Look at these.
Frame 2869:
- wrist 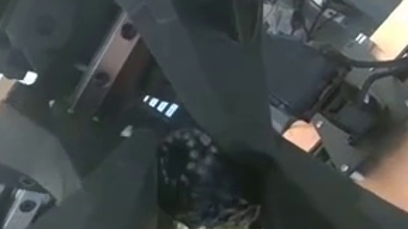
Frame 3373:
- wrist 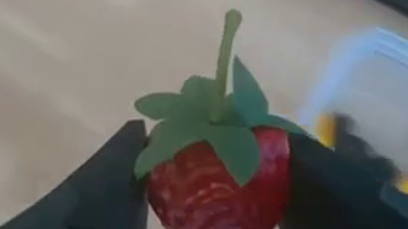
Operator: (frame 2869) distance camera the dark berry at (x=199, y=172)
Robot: 10.2 centimetres.
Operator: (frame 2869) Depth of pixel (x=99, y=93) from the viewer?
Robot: 15.6 centimetres.
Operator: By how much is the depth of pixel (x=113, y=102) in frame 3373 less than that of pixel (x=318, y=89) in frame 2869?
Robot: 17.3 centimetres.
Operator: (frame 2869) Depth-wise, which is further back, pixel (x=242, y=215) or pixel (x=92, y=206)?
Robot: Pixel (x=242, y=215).
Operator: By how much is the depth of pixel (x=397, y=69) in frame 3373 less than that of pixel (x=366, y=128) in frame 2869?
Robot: 20.8 centimetres.
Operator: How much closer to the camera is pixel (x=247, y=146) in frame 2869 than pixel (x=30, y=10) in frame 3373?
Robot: 25.4 centimetres.
